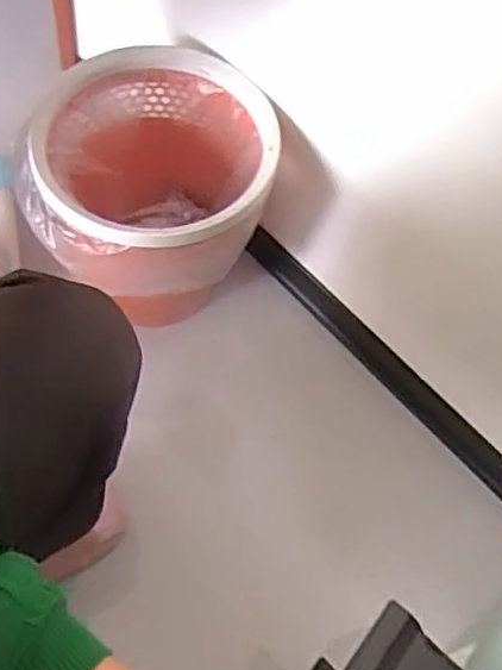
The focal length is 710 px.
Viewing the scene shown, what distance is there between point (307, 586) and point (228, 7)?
80.3cm

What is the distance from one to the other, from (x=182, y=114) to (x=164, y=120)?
0.094 ft

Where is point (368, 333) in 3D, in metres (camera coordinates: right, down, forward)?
(0.152, -0.004, 0.963)

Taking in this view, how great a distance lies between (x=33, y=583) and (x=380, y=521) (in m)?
0.71

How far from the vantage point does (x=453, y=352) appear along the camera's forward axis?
0.89 meters

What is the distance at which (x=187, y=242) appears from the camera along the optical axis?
0.69 m

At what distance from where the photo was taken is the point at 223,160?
89.1cm

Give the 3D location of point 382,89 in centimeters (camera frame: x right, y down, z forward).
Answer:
(19.1, -35.8, 103.0)

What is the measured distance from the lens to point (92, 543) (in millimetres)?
785

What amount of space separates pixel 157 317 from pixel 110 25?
20.12 inches

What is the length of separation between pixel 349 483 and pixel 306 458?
0.231 ft

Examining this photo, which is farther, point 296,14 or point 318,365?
point 318,365

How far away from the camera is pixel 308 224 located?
904 millimetres

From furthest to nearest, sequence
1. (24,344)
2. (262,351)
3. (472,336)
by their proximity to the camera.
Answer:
(262,351) → (472,336) → (24,344)

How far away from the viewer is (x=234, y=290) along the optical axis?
40.99 inches

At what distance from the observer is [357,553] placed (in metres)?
1.03

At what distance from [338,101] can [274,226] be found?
260 millimetres

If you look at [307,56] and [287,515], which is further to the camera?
[287,515]

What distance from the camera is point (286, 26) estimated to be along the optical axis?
918mm

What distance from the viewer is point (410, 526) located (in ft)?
3.25

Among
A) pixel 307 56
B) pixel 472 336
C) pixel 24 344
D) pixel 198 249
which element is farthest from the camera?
pixel 307 56

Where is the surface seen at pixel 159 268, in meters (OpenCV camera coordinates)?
(-0.097, -0.071, 0.748)

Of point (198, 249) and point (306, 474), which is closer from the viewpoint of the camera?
point (198, 249)
